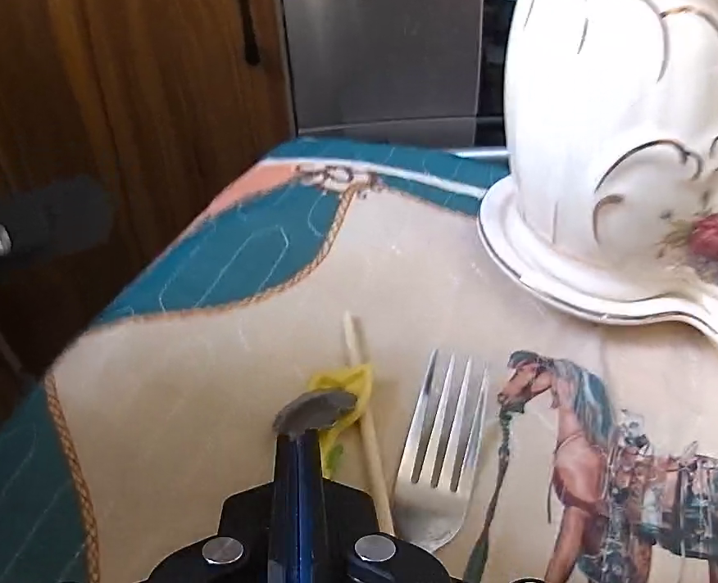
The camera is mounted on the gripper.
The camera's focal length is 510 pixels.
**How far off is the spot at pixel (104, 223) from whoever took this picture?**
121mm

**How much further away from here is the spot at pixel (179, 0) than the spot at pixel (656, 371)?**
213mm

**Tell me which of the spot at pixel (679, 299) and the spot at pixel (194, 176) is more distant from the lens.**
the spot at pixel (194, 176)

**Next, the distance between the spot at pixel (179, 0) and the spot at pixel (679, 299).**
446mm

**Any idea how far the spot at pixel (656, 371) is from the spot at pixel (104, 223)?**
198mm

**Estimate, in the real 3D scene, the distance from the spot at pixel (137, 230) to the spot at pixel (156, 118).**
145mm

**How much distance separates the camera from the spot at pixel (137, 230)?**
543mm

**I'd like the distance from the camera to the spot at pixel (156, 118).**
459mm

